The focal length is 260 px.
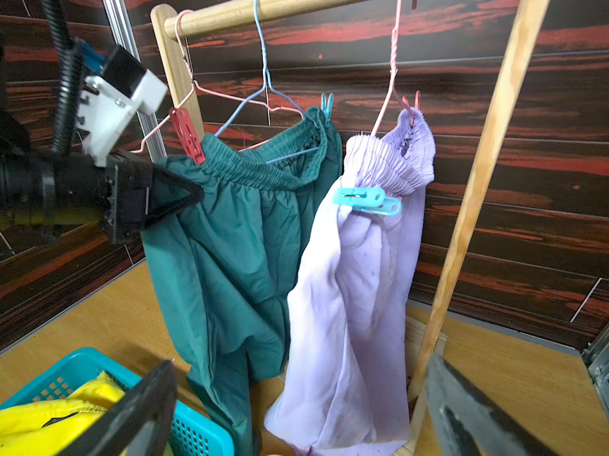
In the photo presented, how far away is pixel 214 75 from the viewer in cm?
63.0

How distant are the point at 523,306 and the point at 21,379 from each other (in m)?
1.051

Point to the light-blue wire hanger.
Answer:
(265, 78)

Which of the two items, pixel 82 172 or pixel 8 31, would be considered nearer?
pixel 82 172

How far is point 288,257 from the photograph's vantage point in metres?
0.416

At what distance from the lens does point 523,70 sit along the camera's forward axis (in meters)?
0.204

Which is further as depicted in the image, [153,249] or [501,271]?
[501,271]

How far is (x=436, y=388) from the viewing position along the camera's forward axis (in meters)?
0.092

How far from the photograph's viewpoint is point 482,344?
1.806 ft

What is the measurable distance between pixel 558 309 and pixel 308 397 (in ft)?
1.942

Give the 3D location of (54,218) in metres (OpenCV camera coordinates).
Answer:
(-0.196, -0.007, 0.192)

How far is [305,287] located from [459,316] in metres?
0.586

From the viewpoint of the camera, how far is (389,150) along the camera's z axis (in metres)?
0.226

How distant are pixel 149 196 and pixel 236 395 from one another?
0.273 m

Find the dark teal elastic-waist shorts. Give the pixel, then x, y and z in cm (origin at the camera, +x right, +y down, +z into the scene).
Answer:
[233,245], at (-9.3, 2.1, 32.7)

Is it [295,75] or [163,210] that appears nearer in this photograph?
[163,210]

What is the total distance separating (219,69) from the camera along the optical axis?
2.018 feet

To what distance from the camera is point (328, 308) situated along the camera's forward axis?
0.179 metres

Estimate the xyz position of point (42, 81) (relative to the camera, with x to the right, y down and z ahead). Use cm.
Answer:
(-61.5, -32.1, 57.1)
